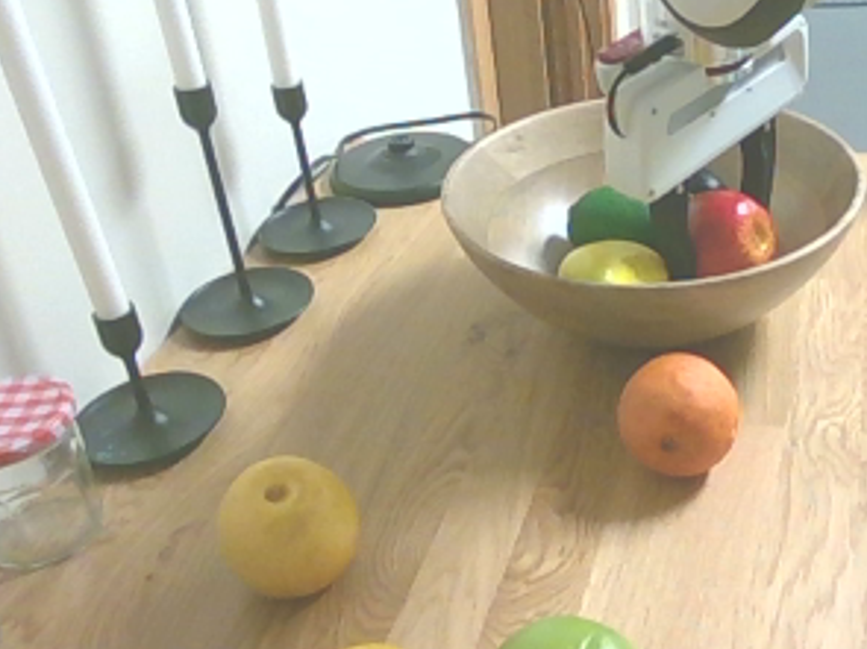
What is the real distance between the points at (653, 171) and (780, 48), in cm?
15.5
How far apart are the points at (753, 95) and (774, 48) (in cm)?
3.9
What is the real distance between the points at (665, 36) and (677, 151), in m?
0.076
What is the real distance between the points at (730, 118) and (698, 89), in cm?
4.8
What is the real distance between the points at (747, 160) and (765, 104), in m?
0.056
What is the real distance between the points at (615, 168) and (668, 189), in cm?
4.7
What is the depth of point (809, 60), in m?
0.859
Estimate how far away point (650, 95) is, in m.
0.735
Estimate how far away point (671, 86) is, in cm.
74.7
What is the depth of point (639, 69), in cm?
73.7
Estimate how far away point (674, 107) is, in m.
0.760
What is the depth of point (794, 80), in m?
0.857
